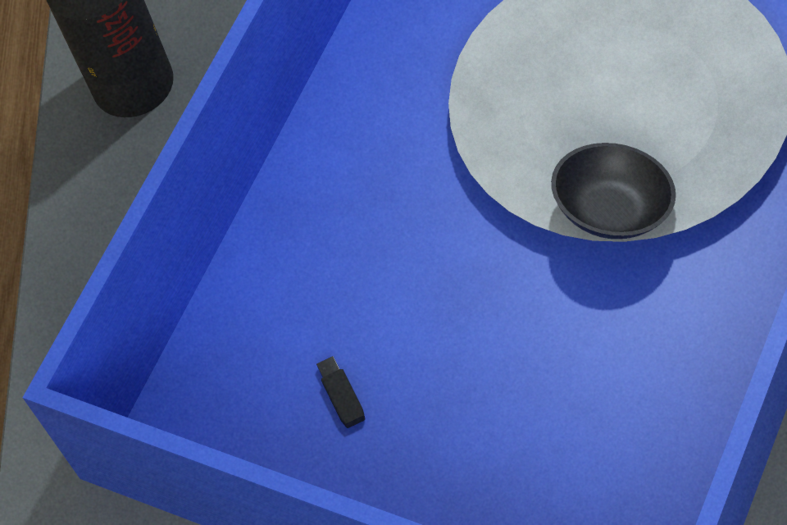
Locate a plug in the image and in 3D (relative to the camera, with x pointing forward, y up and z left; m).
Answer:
(341, 393), at (1.202, -0.083, 0.033)

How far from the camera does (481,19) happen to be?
1.344 m

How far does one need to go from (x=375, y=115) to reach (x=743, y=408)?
1.270 feet

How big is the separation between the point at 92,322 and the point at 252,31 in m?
0.225

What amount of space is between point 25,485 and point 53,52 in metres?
0.342

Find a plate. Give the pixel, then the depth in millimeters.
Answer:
(624, 92), 1291 millimeters

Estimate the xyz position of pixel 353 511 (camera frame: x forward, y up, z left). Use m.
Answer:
(1.044, -0.137, 0.022)

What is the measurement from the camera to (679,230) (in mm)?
1217

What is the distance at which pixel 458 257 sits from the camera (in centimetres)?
125.0

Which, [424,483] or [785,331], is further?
[424,483]

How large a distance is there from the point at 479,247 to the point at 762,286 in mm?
186

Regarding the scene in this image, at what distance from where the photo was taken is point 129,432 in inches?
42.79

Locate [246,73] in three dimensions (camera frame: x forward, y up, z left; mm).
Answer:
(1239, 123, 96)

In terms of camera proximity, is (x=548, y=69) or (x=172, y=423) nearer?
(x=172, y=423)

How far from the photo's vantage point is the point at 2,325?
7.008 ft

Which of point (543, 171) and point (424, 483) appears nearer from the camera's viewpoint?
point (424, 483)

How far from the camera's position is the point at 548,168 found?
1268mm

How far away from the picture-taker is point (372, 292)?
4.087 ft

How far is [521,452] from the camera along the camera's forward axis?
1175mm
